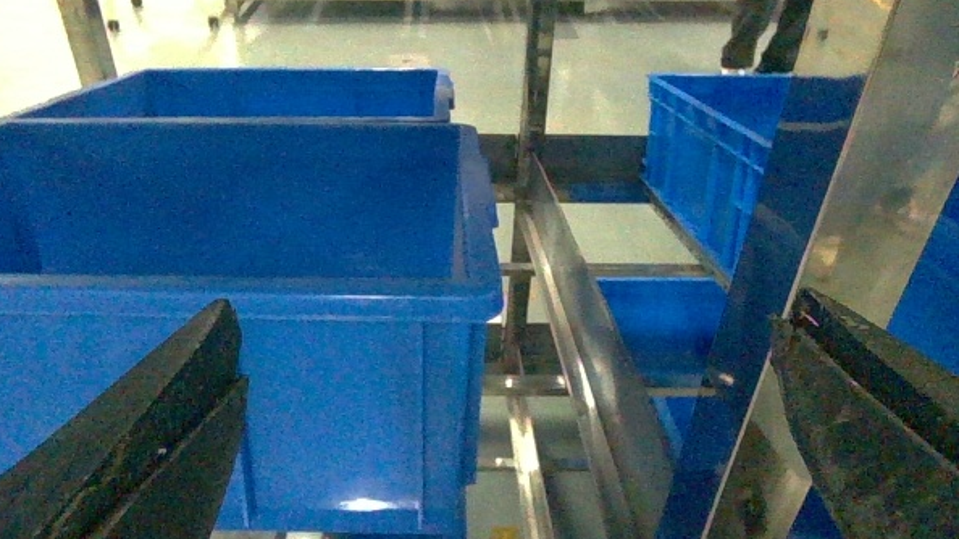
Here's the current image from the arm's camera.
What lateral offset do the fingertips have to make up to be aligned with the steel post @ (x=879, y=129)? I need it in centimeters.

11.2 centimeters right

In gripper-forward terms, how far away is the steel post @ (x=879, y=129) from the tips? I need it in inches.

approx. 3.5 inches

